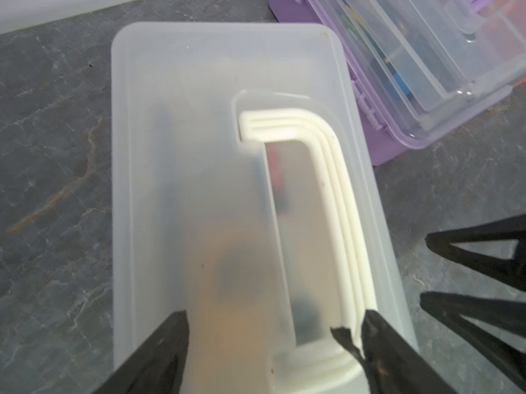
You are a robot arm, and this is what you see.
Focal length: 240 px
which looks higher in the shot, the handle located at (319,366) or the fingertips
The fingertips.
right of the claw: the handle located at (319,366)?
Yes.
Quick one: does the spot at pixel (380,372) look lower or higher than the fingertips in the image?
Lower.
